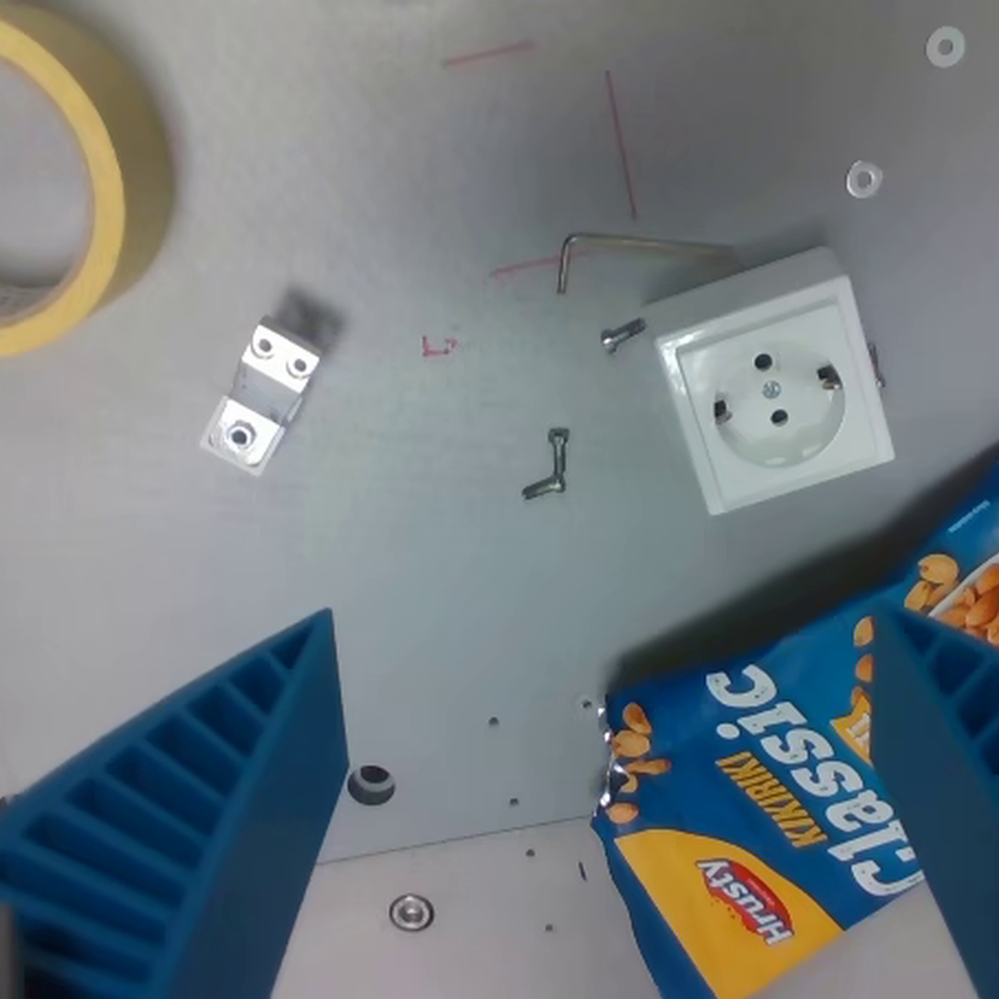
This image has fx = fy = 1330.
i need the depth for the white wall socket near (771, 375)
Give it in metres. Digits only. 0.521
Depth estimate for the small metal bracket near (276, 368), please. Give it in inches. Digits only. 21.2
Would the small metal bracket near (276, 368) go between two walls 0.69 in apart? No.
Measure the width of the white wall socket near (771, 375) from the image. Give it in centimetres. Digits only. 7.6
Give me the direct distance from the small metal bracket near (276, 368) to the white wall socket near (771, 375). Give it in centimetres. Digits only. 19.9
